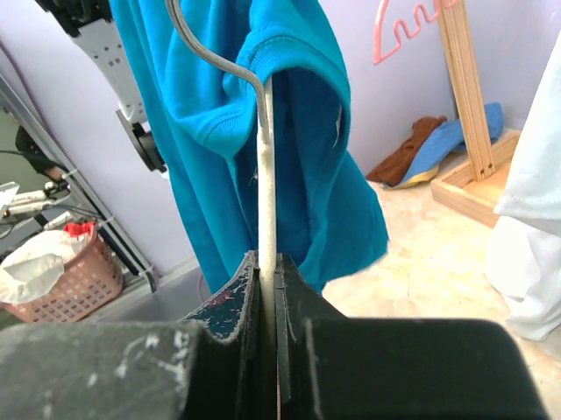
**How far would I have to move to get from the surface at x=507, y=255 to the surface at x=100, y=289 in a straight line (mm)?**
943 mm

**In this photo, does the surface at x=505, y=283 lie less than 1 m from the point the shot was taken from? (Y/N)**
Y

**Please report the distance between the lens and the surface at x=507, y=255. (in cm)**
53.5 cm

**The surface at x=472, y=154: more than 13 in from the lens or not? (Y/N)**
Y

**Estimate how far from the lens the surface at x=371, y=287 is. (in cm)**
64.0 cm

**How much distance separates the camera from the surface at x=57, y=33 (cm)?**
67.6 cm

